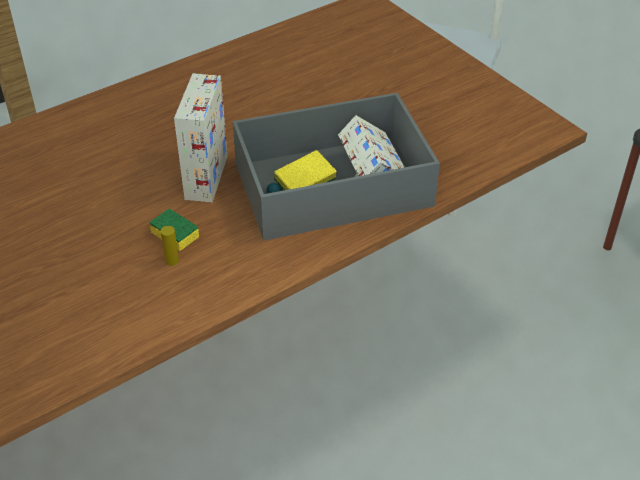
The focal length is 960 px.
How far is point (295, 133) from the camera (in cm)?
214.4
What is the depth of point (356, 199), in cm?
198.0
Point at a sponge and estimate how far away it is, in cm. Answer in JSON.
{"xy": [180, 226], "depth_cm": 197.1}
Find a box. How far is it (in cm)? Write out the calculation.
Position in the image: (201, 137)
Edges: (195, 74), (206, 201)
Size in pixels = √((206 − 195)² + (201 − 74)²) = 127 px
Actual size ≈ 27.1 cm
Depth = focal length × actual size ÷ size in pixels = 960 × 27.1 ÷ 127 = 204.9 cm
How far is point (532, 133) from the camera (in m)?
2.245
